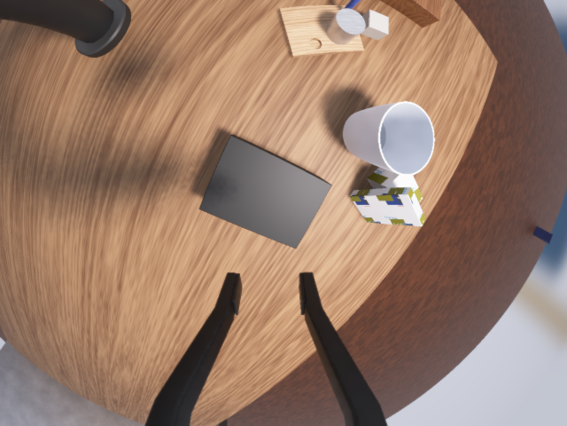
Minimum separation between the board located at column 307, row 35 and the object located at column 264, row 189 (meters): 0.12
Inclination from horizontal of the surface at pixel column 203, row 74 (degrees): 0
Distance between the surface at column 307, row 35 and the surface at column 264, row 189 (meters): 0.20
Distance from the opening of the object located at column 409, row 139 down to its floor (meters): 0.09
